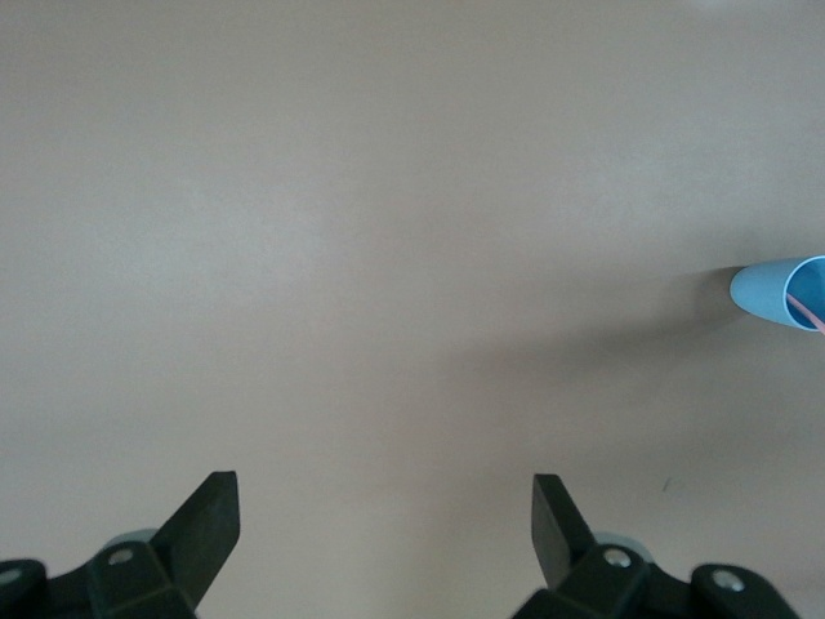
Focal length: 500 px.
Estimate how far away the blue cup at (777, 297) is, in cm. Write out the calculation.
Actual size ≈ 6.9 cm
Edge pixels: (777, 261), (777, 323)
Apparent size = 323 − 261 = 62 px
Distance = focal length × actual size ÷ apparent size = 500 × 6.9 ÷ 62 = 55.6 cm
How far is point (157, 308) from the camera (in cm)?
59.6
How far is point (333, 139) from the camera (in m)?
0.58
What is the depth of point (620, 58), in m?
0.58
